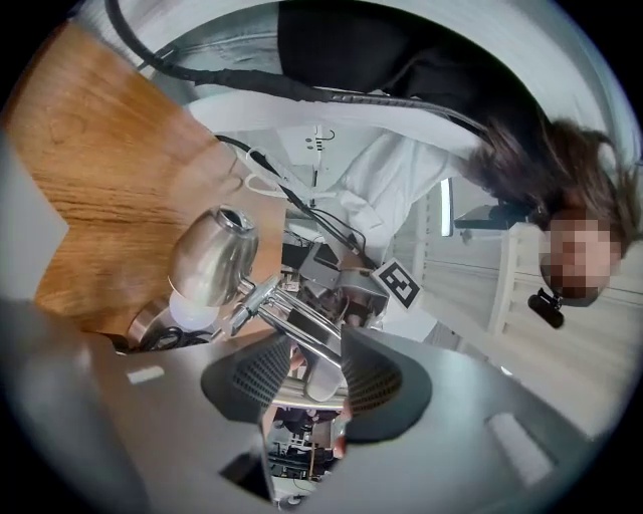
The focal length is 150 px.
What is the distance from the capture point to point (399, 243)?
4.185 metres

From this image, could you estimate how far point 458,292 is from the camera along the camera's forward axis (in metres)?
1.788

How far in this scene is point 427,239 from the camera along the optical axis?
280.8 centimetres

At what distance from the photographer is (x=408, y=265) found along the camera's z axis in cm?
355.3

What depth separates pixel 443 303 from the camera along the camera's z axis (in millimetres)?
1975

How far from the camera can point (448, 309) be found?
1771 mm
